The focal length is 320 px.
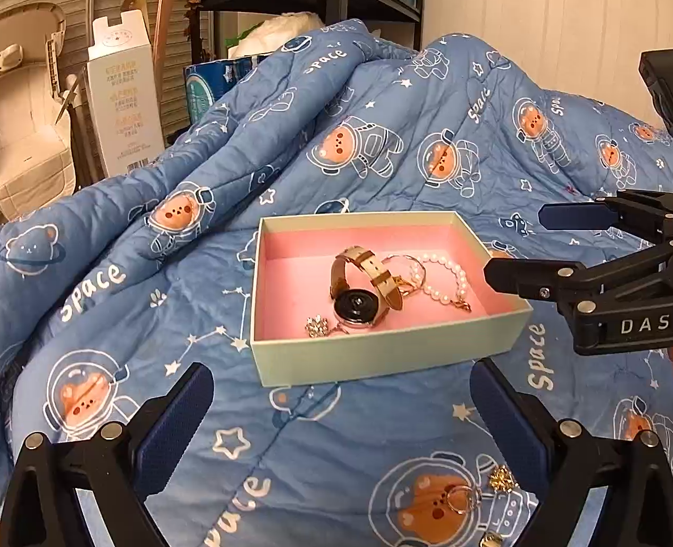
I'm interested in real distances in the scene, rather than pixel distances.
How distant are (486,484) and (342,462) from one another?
9.1 cm

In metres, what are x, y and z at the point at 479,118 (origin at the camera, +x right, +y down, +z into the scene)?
(0.207, -0.225, 0.398)

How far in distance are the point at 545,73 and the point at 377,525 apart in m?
1.495

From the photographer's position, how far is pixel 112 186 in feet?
0.860

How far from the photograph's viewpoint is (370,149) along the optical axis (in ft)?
1.190

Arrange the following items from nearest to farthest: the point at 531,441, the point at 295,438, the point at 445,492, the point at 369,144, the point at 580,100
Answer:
the point at 531,441 → the point at 445,492 → the point at 295,438 → the point at 369,144 → the point at 580,100

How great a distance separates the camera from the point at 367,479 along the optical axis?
0.519 feet

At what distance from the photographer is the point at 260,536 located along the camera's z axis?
0.408ft

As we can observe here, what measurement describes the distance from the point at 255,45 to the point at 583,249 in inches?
30.49

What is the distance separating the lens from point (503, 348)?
0.761 ft

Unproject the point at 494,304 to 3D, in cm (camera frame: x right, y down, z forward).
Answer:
(13.8, 2.7, 25.9)

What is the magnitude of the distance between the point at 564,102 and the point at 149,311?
724mm

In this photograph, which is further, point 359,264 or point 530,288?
point 359,264

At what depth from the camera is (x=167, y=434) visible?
0.243 ft

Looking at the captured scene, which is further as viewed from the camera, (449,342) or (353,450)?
(449,342)

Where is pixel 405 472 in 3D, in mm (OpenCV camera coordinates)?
(40, 118, 162)

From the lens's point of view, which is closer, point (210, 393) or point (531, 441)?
point (531, 441)

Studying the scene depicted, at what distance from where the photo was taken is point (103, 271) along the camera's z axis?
0.232 metres

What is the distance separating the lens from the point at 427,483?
0.507 ft

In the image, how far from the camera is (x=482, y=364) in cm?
10.2

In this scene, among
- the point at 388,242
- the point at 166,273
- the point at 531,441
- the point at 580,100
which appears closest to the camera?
the point at 531,441

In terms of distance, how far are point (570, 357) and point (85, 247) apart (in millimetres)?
441

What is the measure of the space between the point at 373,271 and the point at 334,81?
30.1 centimetres
